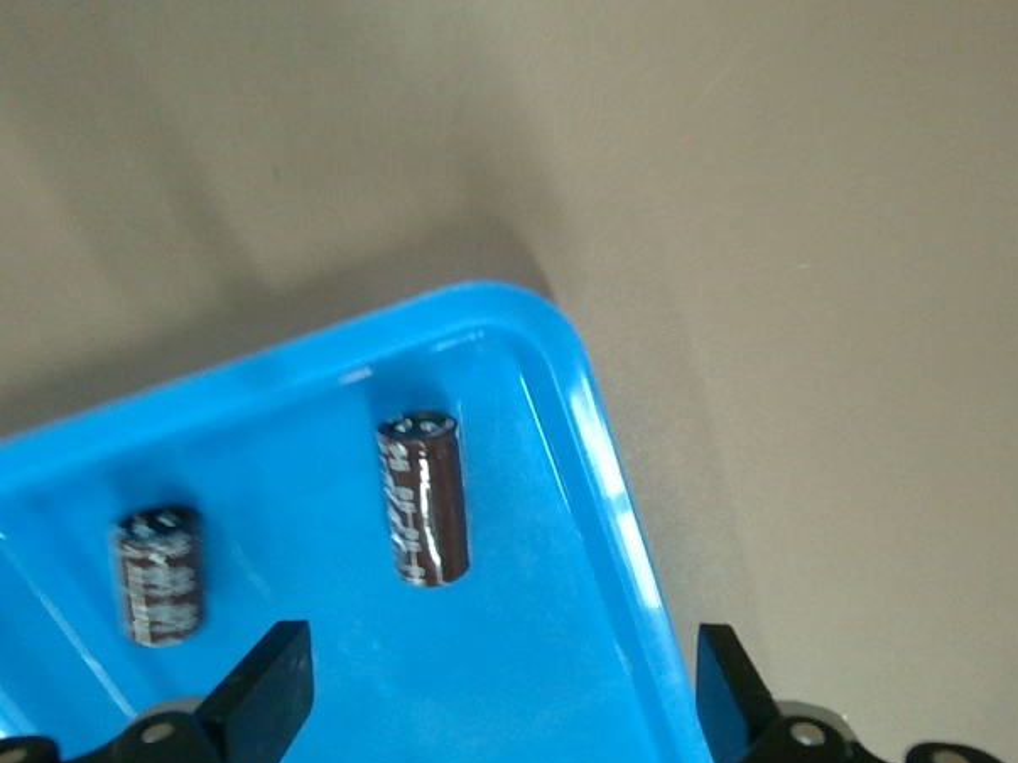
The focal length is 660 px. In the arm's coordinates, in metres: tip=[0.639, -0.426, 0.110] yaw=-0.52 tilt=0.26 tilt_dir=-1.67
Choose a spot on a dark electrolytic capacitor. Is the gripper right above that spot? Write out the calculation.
Dark electrolytic capacitor: at (422, 500)
Going straight down, the gripper lands at: (490, 482)
Gap right in the picture ≈ -0.025 m
Gap up in the picture ≈ 0.008 m (as if seen from straight overhead; perspective puts the point's pixel below the landing spot)
Picture right, in the arm's axes = (cos(yaw), sin(yaw)) = (cos(-0.52), sin(-0.52)) = (0.868, -0.497)
Picture up, in the arm's axes = (-sin(yaw), cos(yaw)) = (0.497, 0.868)
Move = gap right × picture right + gap up × picture up = -0.025 × (0.868, -0.497) + 0.008 × (0.497, 0.868) = (-0.018, 0.019) m
New position = tip + move = (0.639, -0.426) + (-0.018, 0.019) = (0.621, -0.407) m
Length of the move = √((-0.018)² + 0.019²) = 0.026 m
Lined up (within 0.02 m)? 0.026 ≥ 0.02, so no
